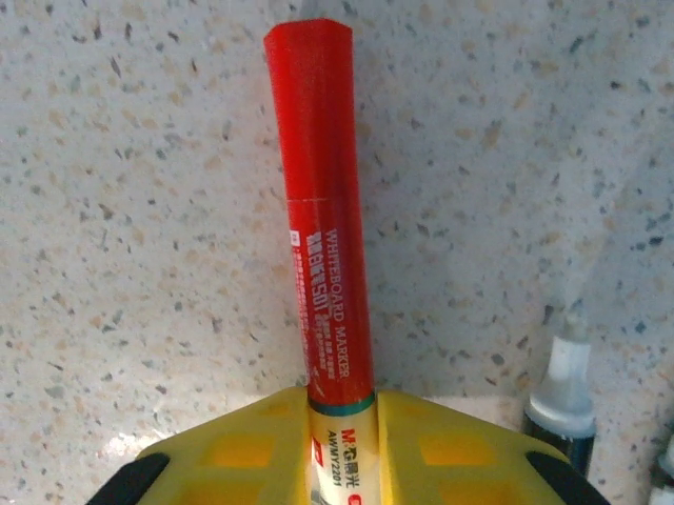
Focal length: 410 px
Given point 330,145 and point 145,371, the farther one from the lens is point 145,371.
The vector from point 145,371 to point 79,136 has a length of 5.7 cm.
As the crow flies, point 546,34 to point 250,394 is 10.3 cm.
